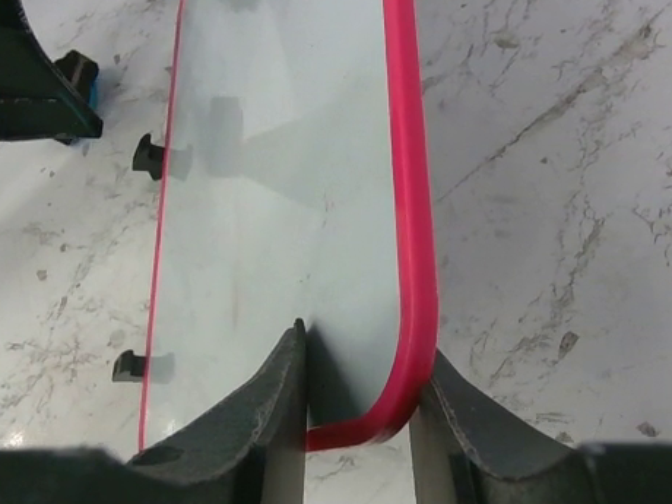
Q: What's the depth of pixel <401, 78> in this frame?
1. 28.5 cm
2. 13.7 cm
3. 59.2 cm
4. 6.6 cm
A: 2.
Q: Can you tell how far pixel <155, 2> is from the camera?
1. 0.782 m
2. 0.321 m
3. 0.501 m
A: 3.
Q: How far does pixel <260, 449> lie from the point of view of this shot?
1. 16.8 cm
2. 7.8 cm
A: 2.
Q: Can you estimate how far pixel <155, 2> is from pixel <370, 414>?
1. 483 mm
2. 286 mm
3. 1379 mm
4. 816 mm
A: 1.
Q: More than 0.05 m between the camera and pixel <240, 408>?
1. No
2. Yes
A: 2.
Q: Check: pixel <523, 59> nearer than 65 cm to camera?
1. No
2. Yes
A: 2.
